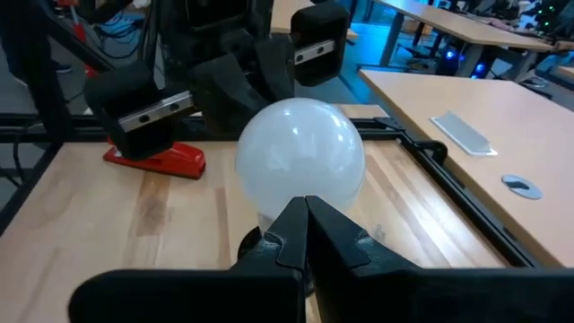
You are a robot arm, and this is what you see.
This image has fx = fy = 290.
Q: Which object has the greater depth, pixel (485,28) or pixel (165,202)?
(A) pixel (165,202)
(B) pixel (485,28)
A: B
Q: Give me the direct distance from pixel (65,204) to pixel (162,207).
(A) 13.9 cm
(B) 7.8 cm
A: A
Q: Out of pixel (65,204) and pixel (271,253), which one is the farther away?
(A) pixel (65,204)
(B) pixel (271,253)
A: A
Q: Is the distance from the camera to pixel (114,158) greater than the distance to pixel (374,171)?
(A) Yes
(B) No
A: B
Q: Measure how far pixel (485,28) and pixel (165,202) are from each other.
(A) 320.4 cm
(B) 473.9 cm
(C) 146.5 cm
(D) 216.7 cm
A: A
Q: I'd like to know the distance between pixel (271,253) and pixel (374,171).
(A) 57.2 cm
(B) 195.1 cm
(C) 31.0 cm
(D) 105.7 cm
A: A
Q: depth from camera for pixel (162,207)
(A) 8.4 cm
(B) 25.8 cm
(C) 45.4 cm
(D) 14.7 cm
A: C
